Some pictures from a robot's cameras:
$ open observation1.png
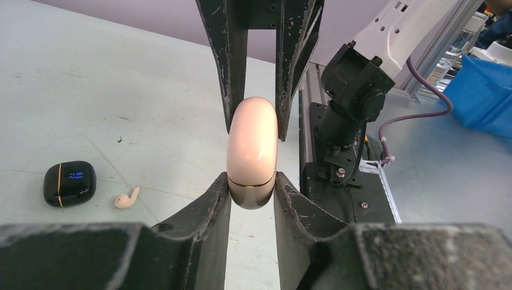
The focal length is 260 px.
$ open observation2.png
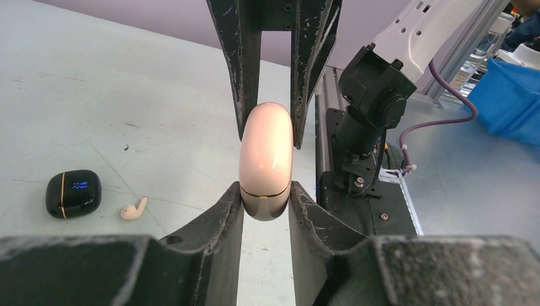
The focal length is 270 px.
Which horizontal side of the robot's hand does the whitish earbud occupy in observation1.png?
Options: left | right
left
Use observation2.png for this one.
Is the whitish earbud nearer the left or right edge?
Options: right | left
left
